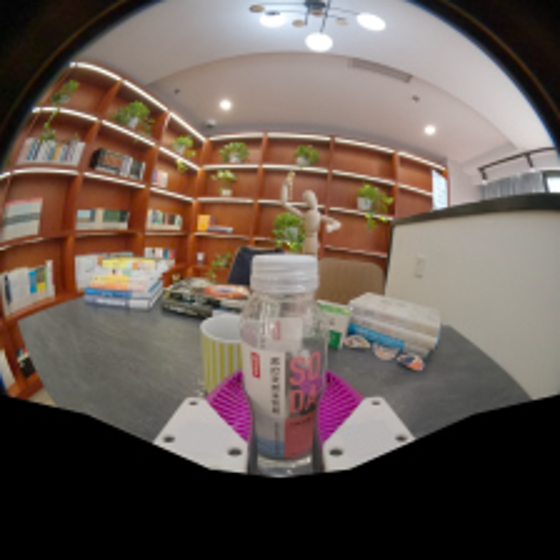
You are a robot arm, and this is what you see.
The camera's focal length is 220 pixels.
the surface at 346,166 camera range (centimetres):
227.0
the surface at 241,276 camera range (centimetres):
114.3
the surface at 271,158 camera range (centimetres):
236.1
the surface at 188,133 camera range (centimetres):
207.4
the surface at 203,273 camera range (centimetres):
276.3
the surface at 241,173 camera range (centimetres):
244.5
